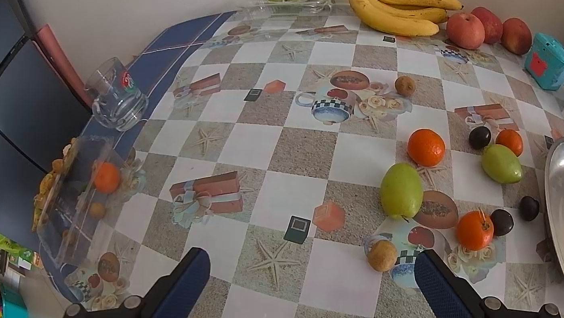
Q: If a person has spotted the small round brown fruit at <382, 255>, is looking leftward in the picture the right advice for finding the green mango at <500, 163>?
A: no
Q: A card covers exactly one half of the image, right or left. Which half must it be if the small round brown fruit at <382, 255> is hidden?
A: right
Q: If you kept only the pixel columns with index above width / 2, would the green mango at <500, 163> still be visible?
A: yes
